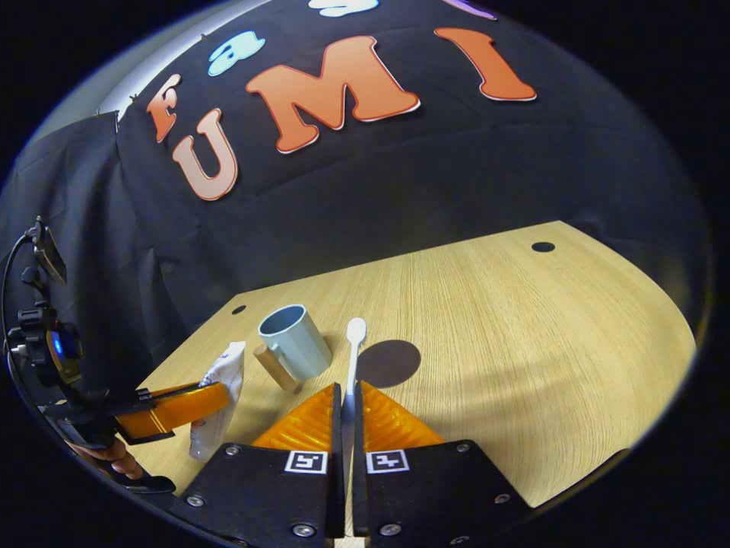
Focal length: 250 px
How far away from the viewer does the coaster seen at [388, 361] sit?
Somewhere near 12.0 in.
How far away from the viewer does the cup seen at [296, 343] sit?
Somewhere near 11.4 in.
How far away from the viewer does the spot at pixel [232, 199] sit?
Somewhere near 24.7 in.
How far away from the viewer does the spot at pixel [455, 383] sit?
Somewhere near 9.2 in.
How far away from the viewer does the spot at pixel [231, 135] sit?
Somewhere near 19.5 in.
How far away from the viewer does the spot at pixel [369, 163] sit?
Somewhere near 19.9 in.
